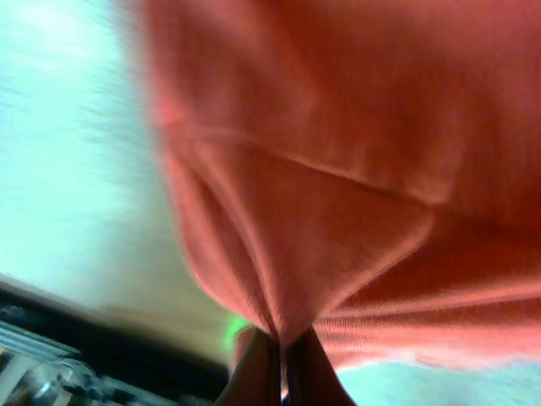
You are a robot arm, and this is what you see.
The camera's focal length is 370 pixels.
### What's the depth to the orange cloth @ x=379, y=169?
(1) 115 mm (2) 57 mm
1

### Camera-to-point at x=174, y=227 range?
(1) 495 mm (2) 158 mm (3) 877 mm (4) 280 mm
2

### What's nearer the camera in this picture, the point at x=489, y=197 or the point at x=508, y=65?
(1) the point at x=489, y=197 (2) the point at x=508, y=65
2

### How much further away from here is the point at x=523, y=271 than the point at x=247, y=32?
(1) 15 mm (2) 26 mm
2

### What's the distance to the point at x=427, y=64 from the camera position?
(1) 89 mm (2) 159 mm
1

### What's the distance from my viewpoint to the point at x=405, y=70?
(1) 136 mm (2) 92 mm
2

